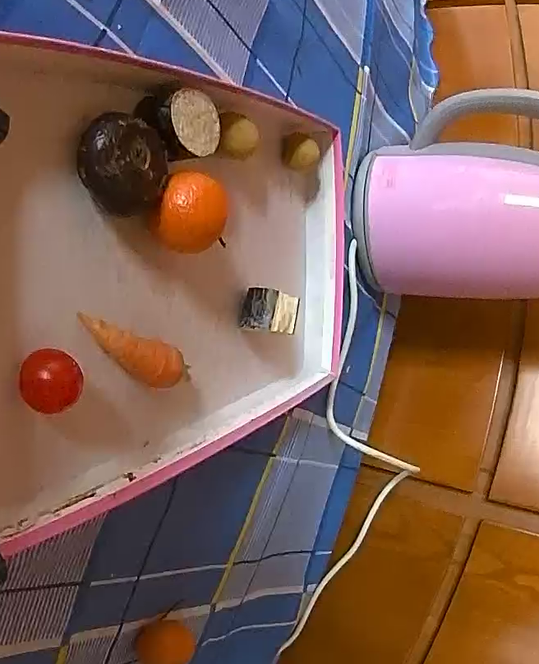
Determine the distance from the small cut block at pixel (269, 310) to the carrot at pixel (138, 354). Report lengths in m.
0.096
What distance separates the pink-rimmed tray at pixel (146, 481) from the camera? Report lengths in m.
0.219
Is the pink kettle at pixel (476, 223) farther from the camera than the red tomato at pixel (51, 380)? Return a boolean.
True
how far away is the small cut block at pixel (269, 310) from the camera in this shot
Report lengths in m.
0.293
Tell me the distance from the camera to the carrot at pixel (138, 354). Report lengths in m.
0.221
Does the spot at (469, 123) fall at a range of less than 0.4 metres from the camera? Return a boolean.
False
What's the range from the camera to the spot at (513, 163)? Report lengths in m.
0.385
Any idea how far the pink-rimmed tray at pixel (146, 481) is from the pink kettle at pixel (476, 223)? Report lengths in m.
0.335
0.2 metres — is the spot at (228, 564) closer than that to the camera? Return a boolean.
False
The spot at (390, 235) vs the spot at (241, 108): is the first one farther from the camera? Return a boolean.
True
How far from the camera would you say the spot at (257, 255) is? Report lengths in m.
0.318
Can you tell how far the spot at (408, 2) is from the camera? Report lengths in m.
0.618
